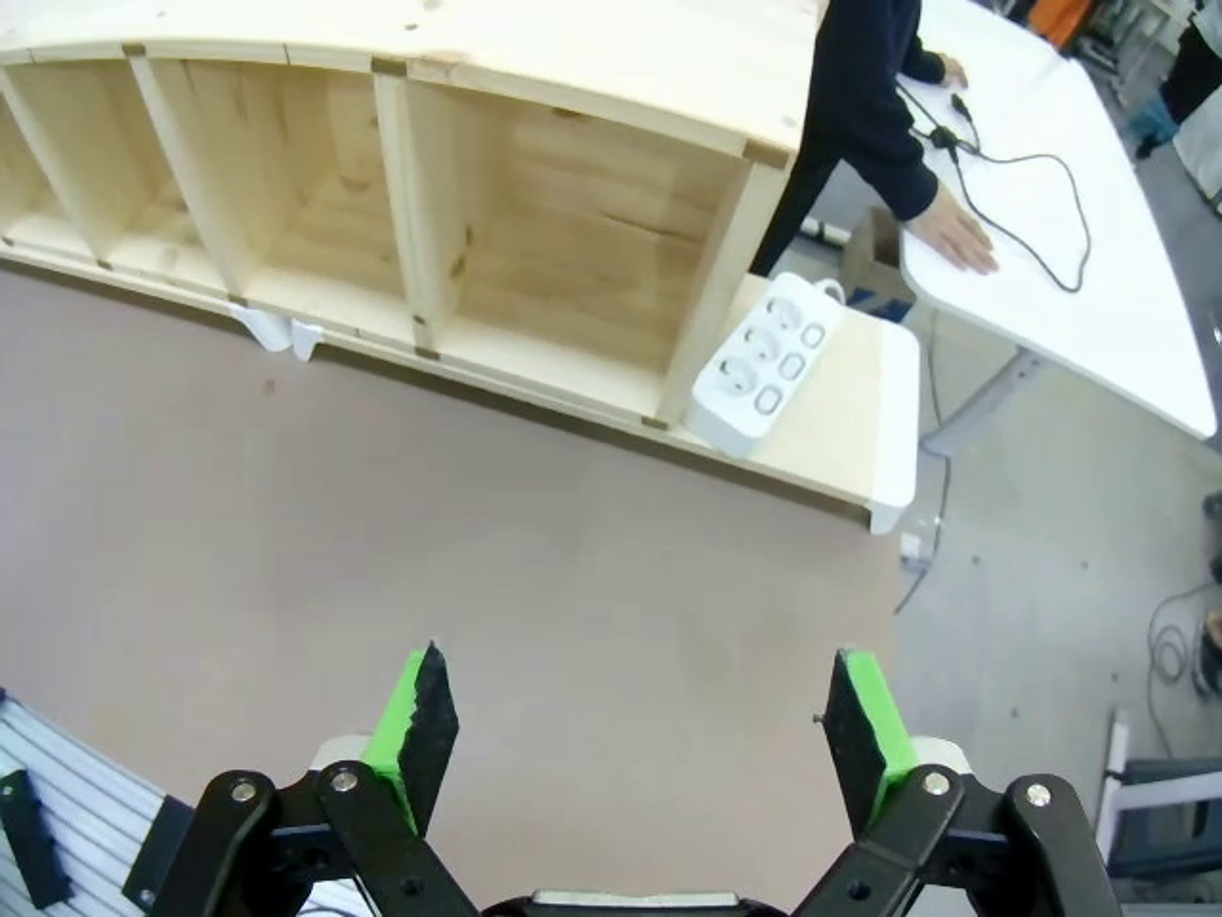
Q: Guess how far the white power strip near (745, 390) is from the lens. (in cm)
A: about 54.0 cm
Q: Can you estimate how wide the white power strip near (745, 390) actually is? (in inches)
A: about 2.7 in
